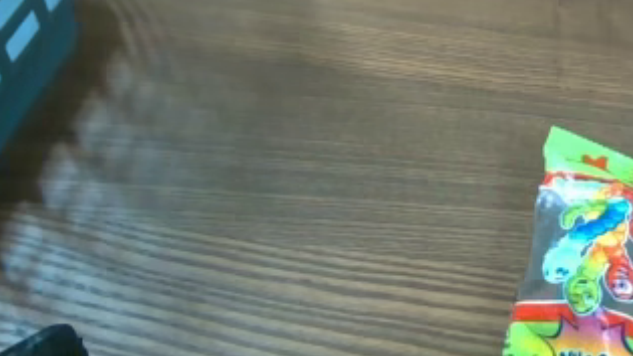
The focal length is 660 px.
depth reading for the spot at pixel [410, 5] - 421mm
distance the spot at pixel [410, 5] to the spot at pixel [318, 180] - 147mm
depth reading for the spot at pixel [427, 322] - 307mm
range to the spot at pixel [93, 224] - 345mm
lens-to-spot at pixel [318, 180] distance - 352mm
